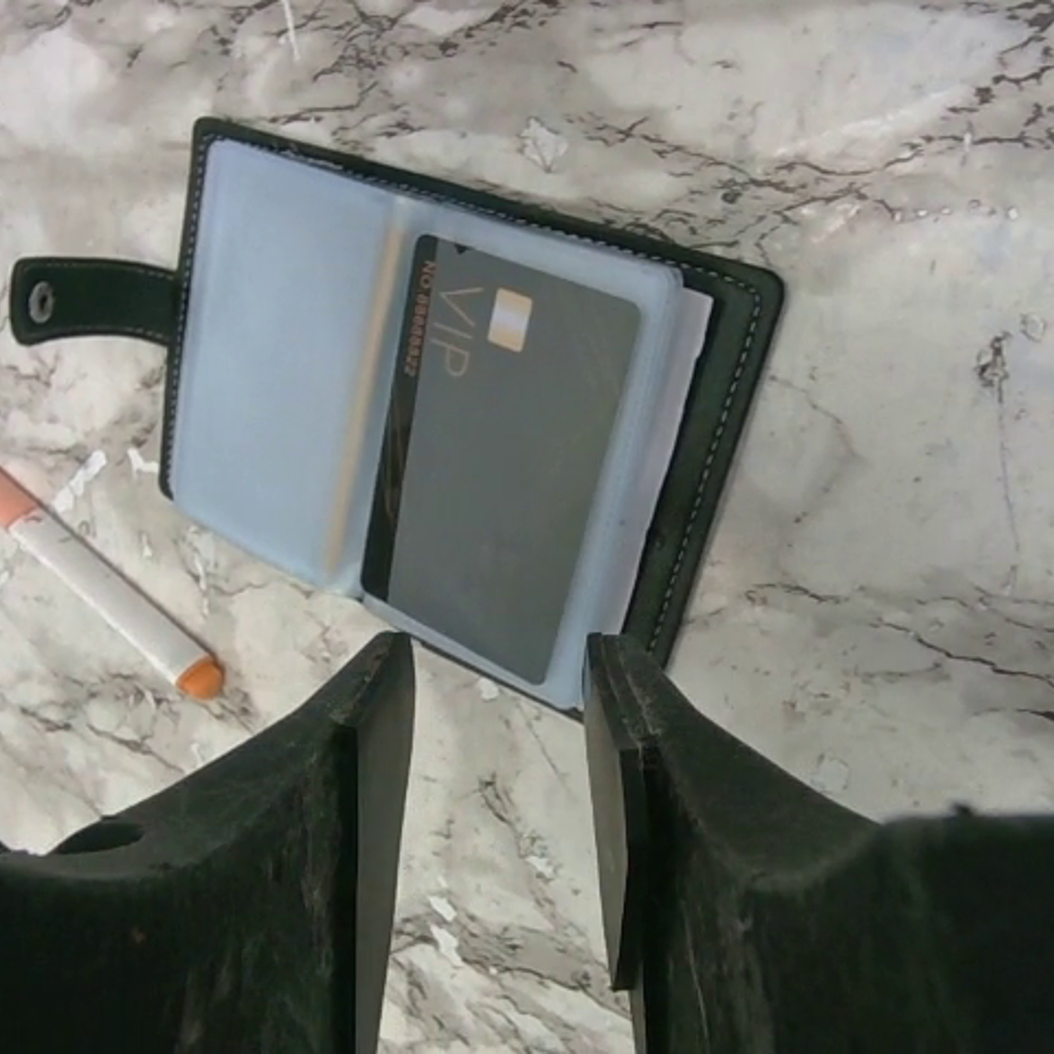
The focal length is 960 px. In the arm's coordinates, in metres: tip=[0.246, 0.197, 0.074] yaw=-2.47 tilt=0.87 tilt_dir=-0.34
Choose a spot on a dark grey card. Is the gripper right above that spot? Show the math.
Dark grey card: pixel (514, 352)
Spot straight below the gripper: (648, 584)
Gap right in the image ≈ -0.025 m
Gap up in the image ≈ 0.047 m
Image right, in the arm's axes = (cos(yaw), sin(yaw)) = (cos(-2.47), sin(-2.47)) = (-0.783, -0.622)
Image up, in the arm's axes = (-sin(yaw), cos(yaw)) = (0.622, -0.783)
Move = gap right × image right + gap up × image up = -0.025 × (-0.783, -0.622) + 0.047 × (0.622, -0.783) = (0.049, -0.021) m
Goal = tip + move = (0.246, 0.197) + (0.049, -0.021) = (0.295, 0.176) m
Distance to move = √(0.049² + (-0.021)²) = 0.053 m
Lined up (within 0.02 m)? 0.053 ≥ 0.02, so no
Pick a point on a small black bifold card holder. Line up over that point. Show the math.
Small black bifold card holder: pixel (481, 258)
Spot straight below the gripper: (648, 584)
Gap right in the image ≈ -0.032 m
Gap up in the image ≈ 0.065 m
Image right, in the arm's axes = (cos(yaw), sin(yaw)) = (cos(-2.47), sin(-2.47)) = (-0.783, -0.622)
Image up, in the arm's axes = (-sin(yaw), cos(yaw)) = (0.622, -0.783)
Move = gap right × image right + gap up × image up = -0.032 × (-0.783, -0.622) + 0.065 × (0.622, -0.783) = (0.065, -0.031) m
Goal = tip + move = (0.246, 0.197) + (0.065, -0.031) = (0.311, 0.166) m
Distance to move = √(0.065² + (-0.031)²) = 0.072 m
Lined up before the move (within 0.02 m)? 0.072 ≥ 0.02, so no
